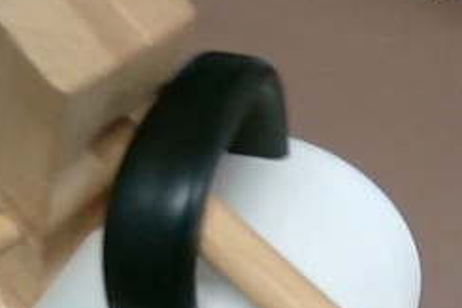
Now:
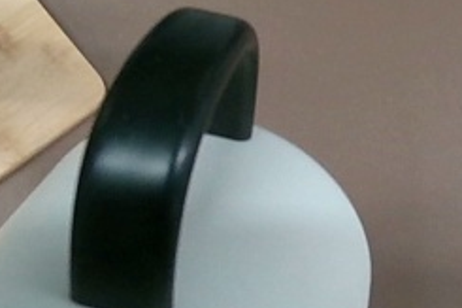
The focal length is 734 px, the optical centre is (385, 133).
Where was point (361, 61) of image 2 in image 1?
[460, 306]
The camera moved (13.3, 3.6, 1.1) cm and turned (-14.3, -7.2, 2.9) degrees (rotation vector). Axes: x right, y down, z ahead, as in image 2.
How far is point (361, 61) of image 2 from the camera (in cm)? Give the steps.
Same point in image 1: (460, 306)
Lens distortion: small
With the camera's turn undone = (460, 306) rotated by (14.3, 7.2, -2.9) degrees = (556, 115)
Shift in x = 556 - 361 = 195 px
Pixels from centre = 556 - 385 = 171 px
Depth = (focal length × move right - pixels from centre × move ahead) / shift = (734 × 13.3 - 171 × 1.1) / 195 = (9762.2 - 188.1) / 195 = 9574.1 / 195 = 49.1 cm
